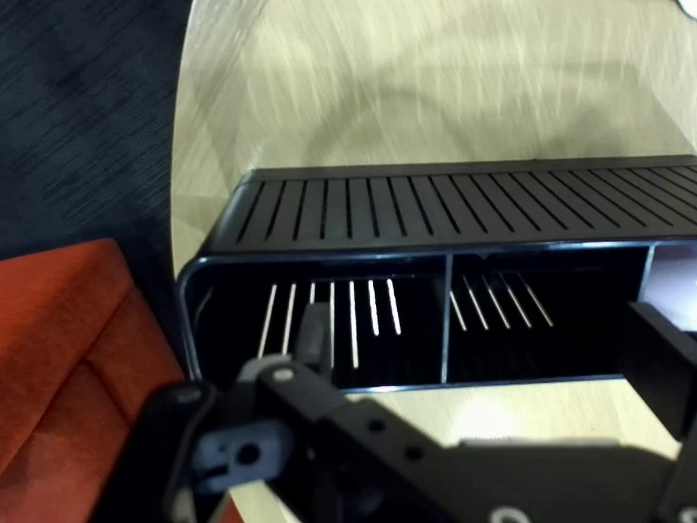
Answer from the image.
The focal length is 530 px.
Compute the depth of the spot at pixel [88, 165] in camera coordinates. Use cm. 80
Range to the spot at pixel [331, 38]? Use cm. 24
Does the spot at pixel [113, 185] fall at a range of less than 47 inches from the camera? Yes
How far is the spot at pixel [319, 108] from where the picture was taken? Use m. 0.26
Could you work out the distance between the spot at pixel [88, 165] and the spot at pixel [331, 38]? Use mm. 672
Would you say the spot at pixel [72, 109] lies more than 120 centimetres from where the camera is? No
